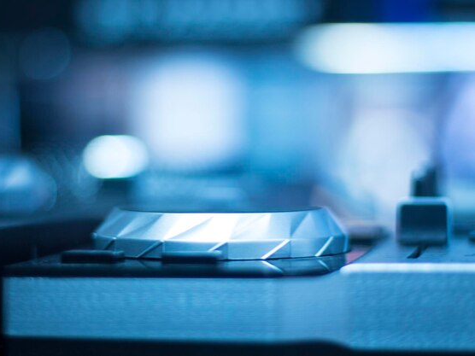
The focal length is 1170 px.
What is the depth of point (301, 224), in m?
0.579
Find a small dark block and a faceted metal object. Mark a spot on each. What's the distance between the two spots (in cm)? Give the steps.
Small dark block: pixel (91, 256), depth ≈ 54.5 cm
Faceted metal object: pixel (223, 233), depth ≈ 56.0 cm
Offset in the image plane ≈ 6.3 cm
Depth offset = 56.0 - 54.5 = 1.5 cm
Straight-line distance = sqrt(offset in the image plane^2 + depth offset^2) = sqrt(6.3^2 + 1.5^2) = 6.5 cm
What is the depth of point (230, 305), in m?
0.520
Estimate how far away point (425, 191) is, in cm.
69.8
